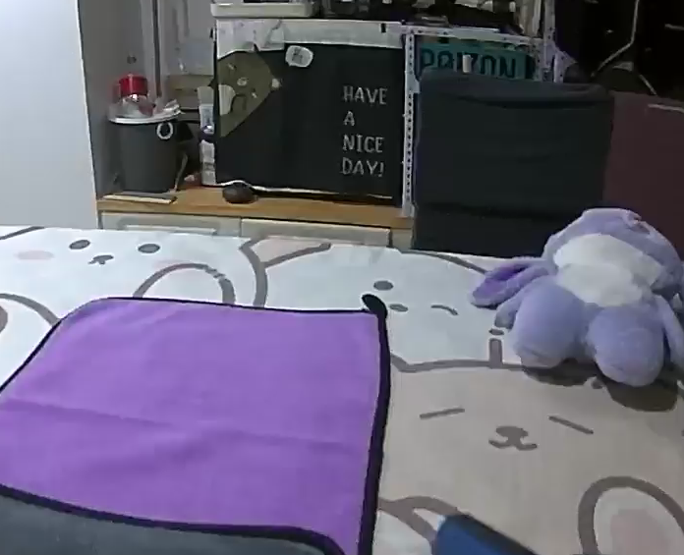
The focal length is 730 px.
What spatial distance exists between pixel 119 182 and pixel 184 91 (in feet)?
1.44

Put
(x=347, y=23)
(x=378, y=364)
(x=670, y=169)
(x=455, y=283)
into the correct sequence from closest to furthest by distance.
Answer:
(x=378, y=364) → (x=455, y=283) → (x=670, y=169) → (x=347, y=23)

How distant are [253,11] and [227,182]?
23.55 inches

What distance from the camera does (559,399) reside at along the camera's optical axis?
0.57 meters

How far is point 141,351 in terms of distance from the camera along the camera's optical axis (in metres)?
0.59

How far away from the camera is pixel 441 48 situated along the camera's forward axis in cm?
215.5

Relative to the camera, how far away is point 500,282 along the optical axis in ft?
2.36

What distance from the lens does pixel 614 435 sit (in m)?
0.53

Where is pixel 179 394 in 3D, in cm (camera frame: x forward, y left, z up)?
(54.0, 12.3, -8.9)

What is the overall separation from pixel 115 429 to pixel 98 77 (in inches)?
83.67

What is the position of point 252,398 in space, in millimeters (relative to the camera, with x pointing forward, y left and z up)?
(543, 67, -91)

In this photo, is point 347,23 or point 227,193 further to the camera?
point 227,193

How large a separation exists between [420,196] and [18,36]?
1.60m

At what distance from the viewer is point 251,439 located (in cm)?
49.6

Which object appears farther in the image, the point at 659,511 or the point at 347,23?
the point at 347,23

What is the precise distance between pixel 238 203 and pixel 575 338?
6.459ft

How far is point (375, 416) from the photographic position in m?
0.53

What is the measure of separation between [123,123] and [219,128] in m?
0.33

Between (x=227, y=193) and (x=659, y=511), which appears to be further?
(x=227, y=193)

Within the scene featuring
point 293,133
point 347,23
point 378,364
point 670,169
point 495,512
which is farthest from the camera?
point 293,133

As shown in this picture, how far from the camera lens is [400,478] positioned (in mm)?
473

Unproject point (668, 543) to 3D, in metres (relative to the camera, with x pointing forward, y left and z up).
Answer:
(0.421, -0.220, -0.164)

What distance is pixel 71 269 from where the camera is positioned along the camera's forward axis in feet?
2.44
